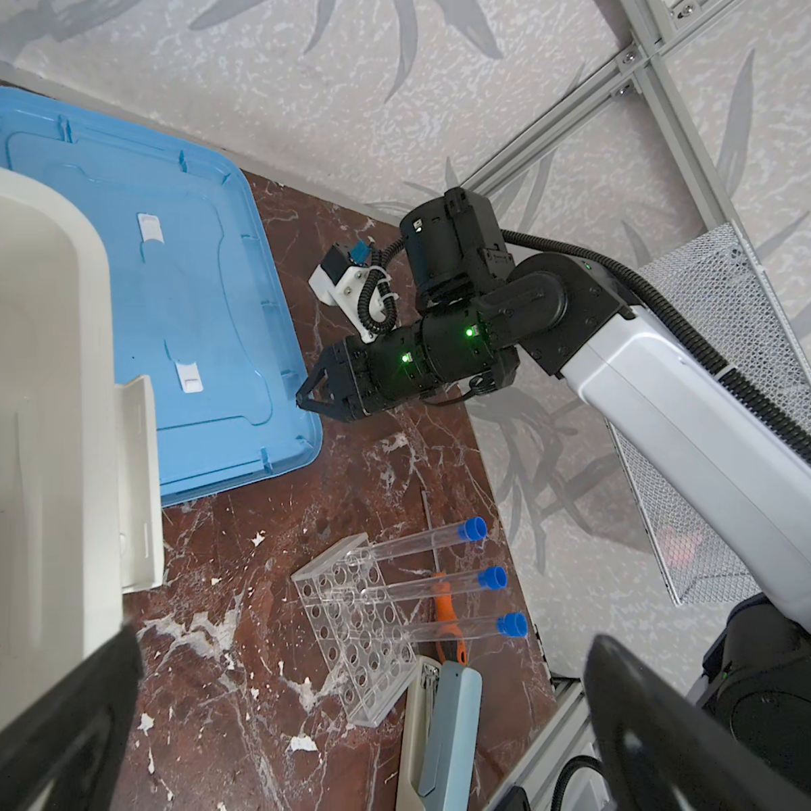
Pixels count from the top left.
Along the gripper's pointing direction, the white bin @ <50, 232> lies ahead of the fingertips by 0.148 meters.
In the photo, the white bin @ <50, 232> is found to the left of the gripper.
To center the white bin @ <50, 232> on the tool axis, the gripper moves 0.132 meters to the left and 0.061 meters up.
